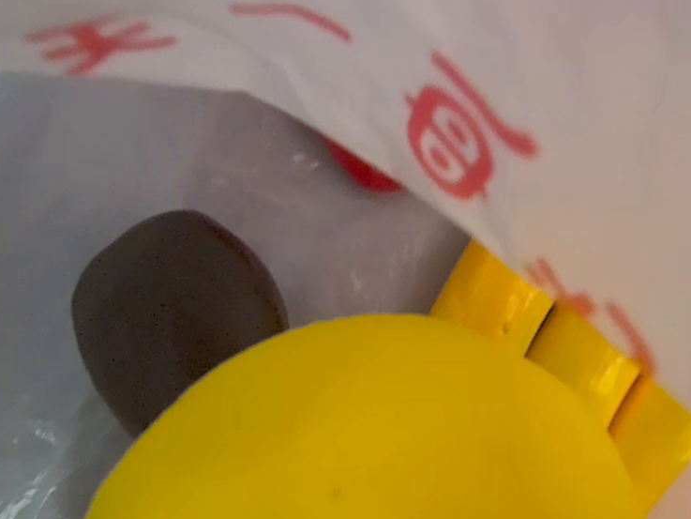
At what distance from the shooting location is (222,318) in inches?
6.86

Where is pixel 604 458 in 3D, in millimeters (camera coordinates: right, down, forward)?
(34, 24, 81)

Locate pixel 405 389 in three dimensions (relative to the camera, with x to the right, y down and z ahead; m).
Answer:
(0.008, 0.014, 0.076)

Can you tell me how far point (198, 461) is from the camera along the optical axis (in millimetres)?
72

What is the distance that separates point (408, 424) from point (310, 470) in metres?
0.012

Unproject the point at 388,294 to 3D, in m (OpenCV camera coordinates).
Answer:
(0.017, 0.011, 0.230)

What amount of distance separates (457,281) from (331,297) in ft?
0.164

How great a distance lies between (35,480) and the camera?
212 mm

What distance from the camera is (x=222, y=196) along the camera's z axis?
22.9cm

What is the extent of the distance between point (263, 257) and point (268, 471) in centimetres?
16.1

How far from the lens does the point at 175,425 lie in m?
0.077

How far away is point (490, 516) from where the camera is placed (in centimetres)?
7.0

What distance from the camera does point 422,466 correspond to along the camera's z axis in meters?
0.071

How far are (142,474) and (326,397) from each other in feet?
0.072

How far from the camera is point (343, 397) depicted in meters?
0.074

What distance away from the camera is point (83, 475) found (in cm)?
21.3
